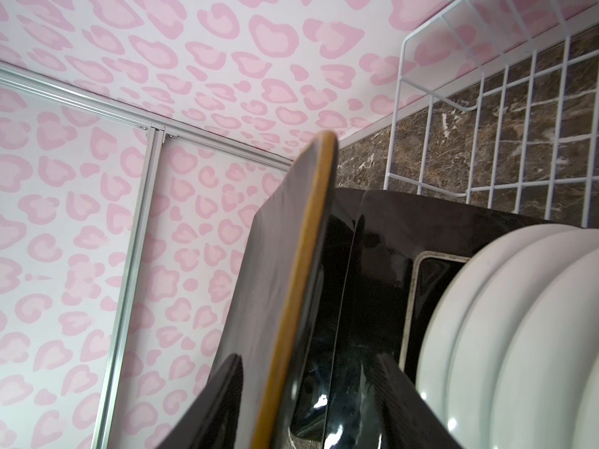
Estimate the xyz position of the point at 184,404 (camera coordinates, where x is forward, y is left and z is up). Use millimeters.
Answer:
(696, 315, -461)

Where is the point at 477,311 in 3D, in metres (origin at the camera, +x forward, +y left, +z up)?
(0.142, -0.103, -0.047)

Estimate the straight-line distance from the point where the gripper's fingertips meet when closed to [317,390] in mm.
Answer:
134

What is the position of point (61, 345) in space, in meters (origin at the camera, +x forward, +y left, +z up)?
(0.582, 0.535, -0.255)

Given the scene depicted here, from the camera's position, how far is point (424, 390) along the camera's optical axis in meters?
0.149

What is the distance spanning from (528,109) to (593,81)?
0.164 feet

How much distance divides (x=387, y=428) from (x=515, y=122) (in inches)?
13.95

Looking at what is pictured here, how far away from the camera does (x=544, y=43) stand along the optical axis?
28.1 cm

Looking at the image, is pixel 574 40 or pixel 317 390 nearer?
pixel 317 390

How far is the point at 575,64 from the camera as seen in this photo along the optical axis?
25.0 cm

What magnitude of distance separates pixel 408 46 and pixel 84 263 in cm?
76.9

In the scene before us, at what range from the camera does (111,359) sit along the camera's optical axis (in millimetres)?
593

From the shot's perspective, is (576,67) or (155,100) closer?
(576,67)

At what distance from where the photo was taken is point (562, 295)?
0.121 metres

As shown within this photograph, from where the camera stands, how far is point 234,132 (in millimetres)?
684

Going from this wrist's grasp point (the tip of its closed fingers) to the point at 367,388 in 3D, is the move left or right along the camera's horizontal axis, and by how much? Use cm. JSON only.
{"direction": "right", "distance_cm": 4.1}

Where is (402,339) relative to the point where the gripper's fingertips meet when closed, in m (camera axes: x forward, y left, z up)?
(0.063, -0.062, -0.017)

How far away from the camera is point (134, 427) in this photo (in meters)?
0.644

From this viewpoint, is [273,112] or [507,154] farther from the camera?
[273,112]

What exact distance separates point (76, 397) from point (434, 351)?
80.0 cm

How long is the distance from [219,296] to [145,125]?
1.520 ft

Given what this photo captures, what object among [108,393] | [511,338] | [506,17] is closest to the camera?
[511,338]

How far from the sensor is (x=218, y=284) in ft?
2.437

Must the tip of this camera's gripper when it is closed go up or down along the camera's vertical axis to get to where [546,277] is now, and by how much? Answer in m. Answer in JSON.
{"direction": "up", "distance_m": 0.024}

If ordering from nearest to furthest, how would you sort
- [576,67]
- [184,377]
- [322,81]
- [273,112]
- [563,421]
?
[563,421] < [576,67] < [322,81] < [273,112] < [184,377]

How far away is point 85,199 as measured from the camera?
60.3cm

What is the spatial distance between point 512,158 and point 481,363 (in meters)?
0.258
